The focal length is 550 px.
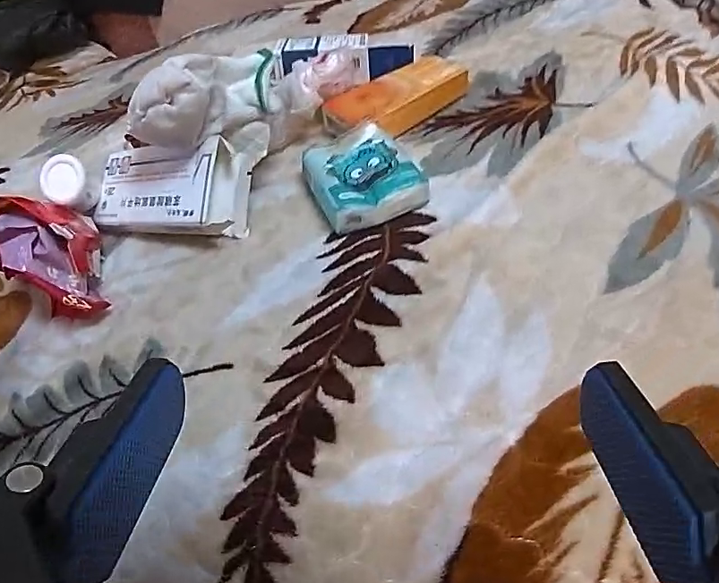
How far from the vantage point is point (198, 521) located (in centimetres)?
19.1

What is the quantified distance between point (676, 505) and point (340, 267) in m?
0.215

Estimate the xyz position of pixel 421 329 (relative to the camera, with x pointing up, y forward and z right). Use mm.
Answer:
(-16, 233, 26)

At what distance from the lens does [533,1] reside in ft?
1.623

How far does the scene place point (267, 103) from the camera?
303 millimetres

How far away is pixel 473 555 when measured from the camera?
0.561 ft

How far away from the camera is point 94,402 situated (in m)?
0.231

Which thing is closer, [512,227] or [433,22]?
[512,227]

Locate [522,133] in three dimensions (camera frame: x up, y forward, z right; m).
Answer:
(0.102, 0.338, 0.107)

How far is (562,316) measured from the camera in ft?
0.735

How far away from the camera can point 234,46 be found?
539 mm

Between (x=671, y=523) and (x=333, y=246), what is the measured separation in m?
0.237

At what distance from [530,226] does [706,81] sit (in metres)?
0.225

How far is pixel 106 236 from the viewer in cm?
33.5

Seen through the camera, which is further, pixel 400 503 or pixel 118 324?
pixel 118 324

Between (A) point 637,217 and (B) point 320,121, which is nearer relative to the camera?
(A) point 637,217

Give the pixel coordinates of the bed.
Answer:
(481,311)

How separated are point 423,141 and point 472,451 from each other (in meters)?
0.226
